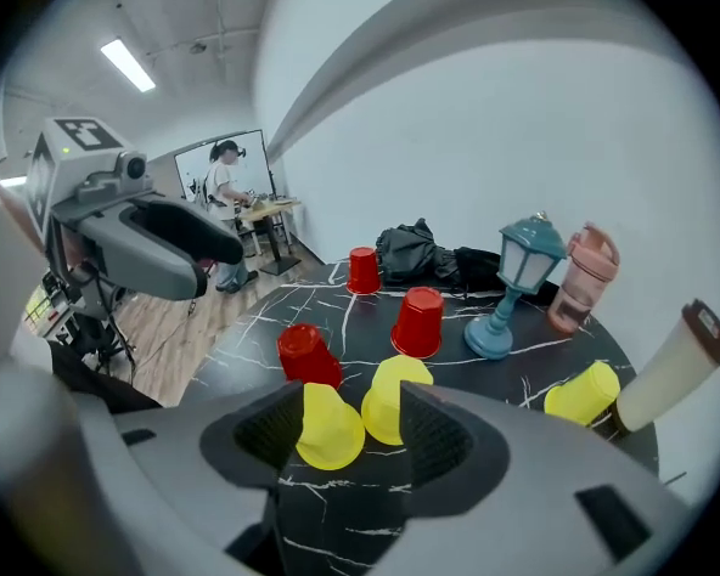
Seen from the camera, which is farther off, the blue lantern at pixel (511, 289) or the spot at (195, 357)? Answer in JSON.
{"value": "spot at (195, 357)"}
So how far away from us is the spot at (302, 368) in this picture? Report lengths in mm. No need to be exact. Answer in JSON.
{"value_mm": 168}
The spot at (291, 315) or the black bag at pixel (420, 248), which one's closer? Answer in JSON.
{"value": "spot at (291, 315)"}
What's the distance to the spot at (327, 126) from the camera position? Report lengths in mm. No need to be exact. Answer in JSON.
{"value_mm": 953}
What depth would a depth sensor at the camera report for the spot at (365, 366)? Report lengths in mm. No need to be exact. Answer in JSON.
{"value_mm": 232}
